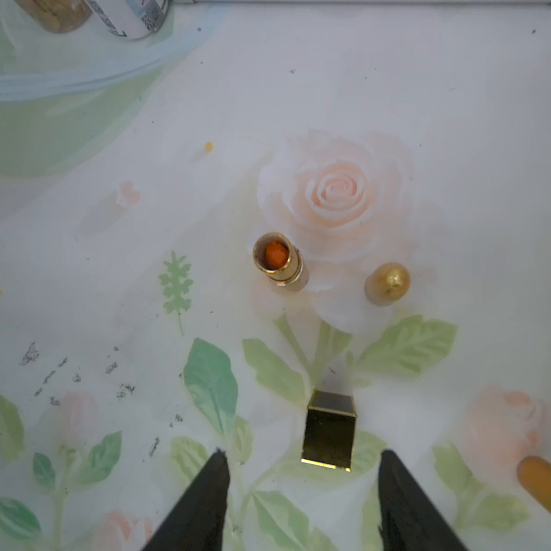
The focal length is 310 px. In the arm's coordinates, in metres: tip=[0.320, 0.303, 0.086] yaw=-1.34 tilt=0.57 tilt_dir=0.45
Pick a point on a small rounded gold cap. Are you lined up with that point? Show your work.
Small rounded gold cap: pixel (388, 283)
Going straight down, the gripper lands at: (317, 419)
Offset right in the image ≈ 0.033 m
Offset up in the image ≈ 0.056 m
Image right, in the arm's axes = (cos(yaw), sin(yaw)) = (cos(-1.34), sin(-1.34)) = (0.229, -0.973)
Image up, in the arm's axes = (-sin(yaw), cos(yaw)) = (0.973, 0.229)
Move = offset right · image right + offset up · image up = 0.033 · (0.229, -0.973) + 0.056 · (0.973, 0.229) = (0.062, -0.019) m
New position = tip + move = (0.320, 0.303) + (0.062, -0.019) = (0.382, 0.284) m
Length of the move = √(0.062² + (-0.019)²) = 0.065 m
Lined up (within 0.02 m)? 0.065 ≥ 0.02, so no
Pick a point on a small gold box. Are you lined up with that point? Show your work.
Small gold box: pixel (330, 425)
Going straight down, the gripper lands at: (317, 419)
Offset right in the image ≈ 0.007 m
Offset up in the image ≈ -0.003 m
Image right, in the arm's axes = (cos(yaw), sin(yaw)) = (cos(-1.34), sin(-1.34)) = (0.229, -0.973)
Image up, in the arm's axes = (-sin(yaw), cos(yaw)) = (0.973, 0.229)
Move = offset right · image right + offset up · image up = 0.007 · (0.229, -0.973) + (-0.003) · (0.973, 0.229) = (-0.001, -0.007) m
New position = tip + move = (0.320, 0.303) + (-0.001, -0.007) = (0.319, 0.296) m
Length of the move = √((-0.001)² + (-0.007)²) = 0.007 m
Lined up (within 0.02 m)? 0.007 < 0.02, so yes
